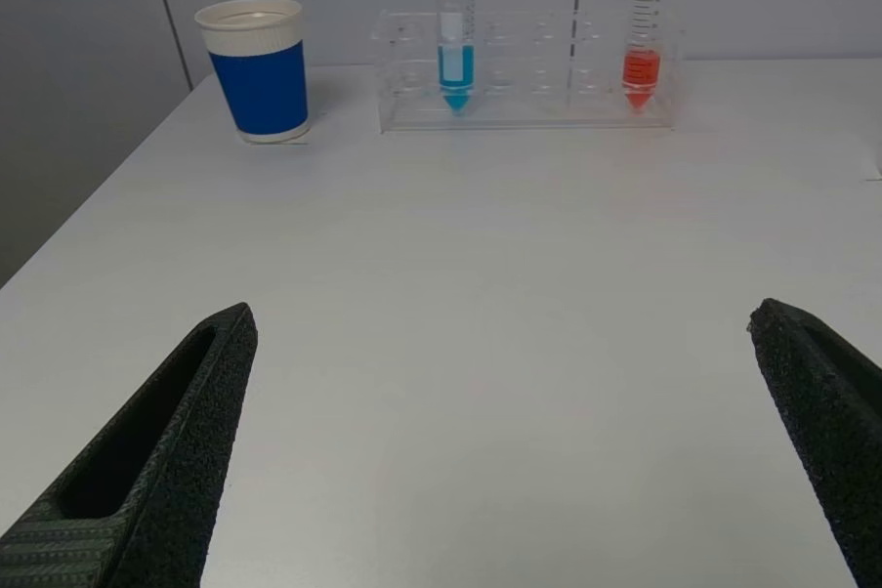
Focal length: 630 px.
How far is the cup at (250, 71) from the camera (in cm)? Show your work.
True size ≈ 6.5 cm
Opposite edges: (216, 73), (304, 68)
Apparent size = sqrt((304 - 216)^2 + (73 - 68)^2) = 88 px
Depth = focal length * true size / apparent size = 630 * 6.5 / 88 = 46.5 cm
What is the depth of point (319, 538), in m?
0.243
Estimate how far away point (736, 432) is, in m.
0.275
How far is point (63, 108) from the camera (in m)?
0.733
